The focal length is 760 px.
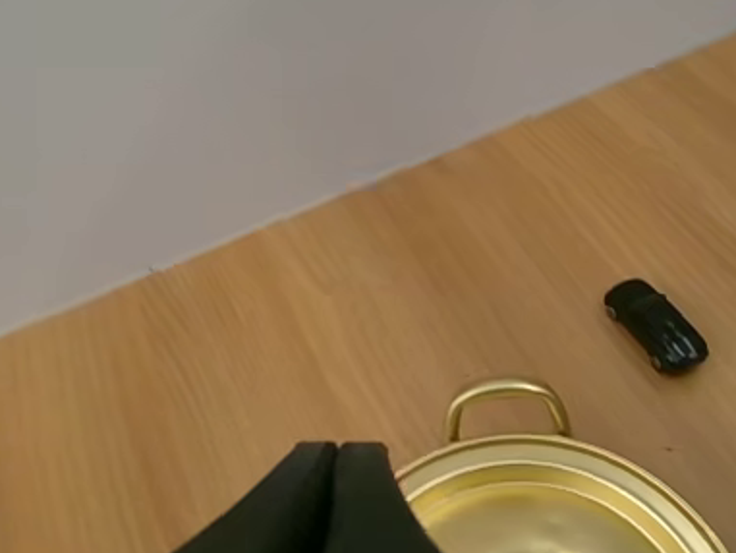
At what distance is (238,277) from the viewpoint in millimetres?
507

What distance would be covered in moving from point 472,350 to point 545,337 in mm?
44

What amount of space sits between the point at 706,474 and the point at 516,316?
13.8cm

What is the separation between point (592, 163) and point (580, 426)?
20.5 centimetres

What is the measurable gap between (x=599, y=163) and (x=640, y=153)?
0.029 metres

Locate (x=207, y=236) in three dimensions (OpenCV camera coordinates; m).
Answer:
(-0.109, -0.027, 0.523)

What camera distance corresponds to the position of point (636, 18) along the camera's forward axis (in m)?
0.534

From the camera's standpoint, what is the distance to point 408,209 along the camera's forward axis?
20.41 inches

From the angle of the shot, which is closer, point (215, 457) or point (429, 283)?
point (215, 457)

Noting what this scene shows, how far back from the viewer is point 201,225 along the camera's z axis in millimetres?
514

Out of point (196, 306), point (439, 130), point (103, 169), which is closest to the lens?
point (103, 169)

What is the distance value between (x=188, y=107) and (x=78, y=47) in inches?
2.75

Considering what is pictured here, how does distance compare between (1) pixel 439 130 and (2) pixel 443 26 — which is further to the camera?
(1) pixel 439 130

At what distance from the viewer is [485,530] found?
0.989ft

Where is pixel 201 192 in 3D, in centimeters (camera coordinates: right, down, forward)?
(-10.7, -5.4, 49.6)

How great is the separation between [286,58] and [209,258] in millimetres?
149

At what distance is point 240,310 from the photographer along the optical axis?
0.488 m

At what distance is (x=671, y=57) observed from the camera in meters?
0.573

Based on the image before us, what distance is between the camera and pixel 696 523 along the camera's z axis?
0.277 m

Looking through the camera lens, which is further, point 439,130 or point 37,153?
point 439,130

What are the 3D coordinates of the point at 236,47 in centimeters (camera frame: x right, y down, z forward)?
(-7.4, -13.1, 43.5)

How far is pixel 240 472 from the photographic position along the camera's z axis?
1.361 ft

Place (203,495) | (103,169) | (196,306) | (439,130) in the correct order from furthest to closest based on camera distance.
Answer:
(439,130), (196,306), (103,169), (203,495)
